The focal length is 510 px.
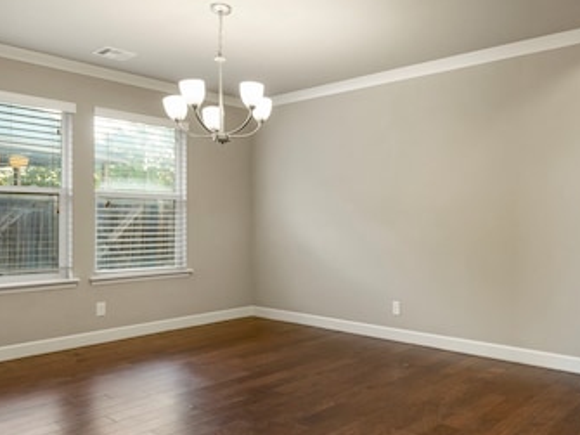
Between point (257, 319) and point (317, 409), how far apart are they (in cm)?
305

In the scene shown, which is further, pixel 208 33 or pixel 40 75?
pixel 40 75

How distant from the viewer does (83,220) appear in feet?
17.2

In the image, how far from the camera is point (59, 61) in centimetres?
508

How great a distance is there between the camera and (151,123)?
5674 mm

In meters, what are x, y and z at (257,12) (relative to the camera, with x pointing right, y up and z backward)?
(-0.21, 1.46, -3.76)

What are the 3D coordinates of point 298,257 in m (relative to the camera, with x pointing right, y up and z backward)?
(0.13, -0.46, -5.92)

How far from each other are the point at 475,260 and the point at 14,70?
4.31 metres

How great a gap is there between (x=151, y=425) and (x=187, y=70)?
11.1ft

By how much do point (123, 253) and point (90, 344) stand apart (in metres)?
0.90

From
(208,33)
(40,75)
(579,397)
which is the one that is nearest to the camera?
(579,397)

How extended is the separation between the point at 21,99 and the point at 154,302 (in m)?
2.23

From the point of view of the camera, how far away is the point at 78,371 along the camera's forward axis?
434cm

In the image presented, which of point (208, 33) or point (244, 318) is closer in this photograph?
point (208, 33)

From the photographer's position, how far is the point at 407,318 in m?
4.79

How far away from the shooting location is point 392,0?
339 centimetres

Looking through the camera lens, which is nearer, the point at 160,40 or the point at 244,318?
the point at 160,40

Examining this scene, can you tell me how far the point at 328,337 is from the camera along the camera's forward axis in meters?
5.17

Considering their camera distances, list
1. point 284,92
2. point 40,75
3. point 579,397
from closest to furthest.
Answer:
1. point 579,397
2. point 40,75
3. point 284,92

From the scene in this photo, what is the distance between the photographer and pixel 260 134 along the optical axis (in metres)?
6.39

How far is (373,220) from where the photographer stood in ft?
16.9

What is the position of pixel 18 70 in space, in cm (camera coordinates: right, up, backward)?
(-228, 127, -492)

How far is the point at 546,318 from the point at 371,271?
1.83 meters
